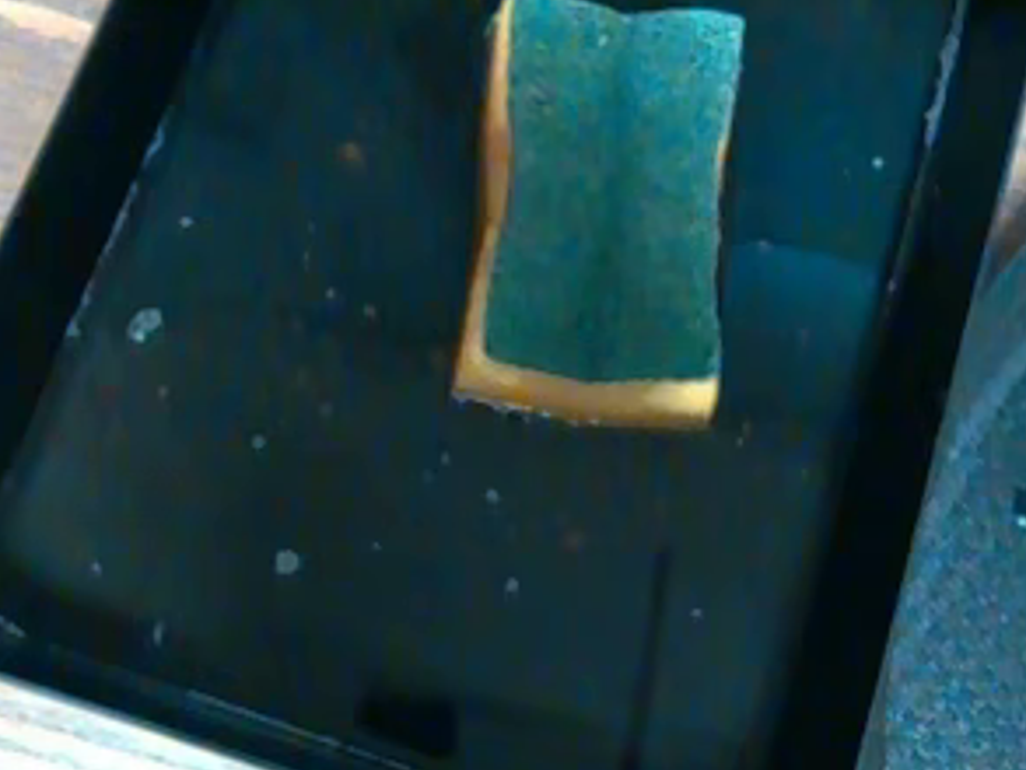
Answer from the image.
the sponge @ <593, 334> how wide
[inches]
I'd estimate 2.0 in.

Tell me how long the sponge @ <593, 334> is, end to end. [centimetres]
Probably 9.0 cm.

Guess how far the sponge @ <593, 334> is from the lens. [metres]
It's roughly 0.235 m from the lens.

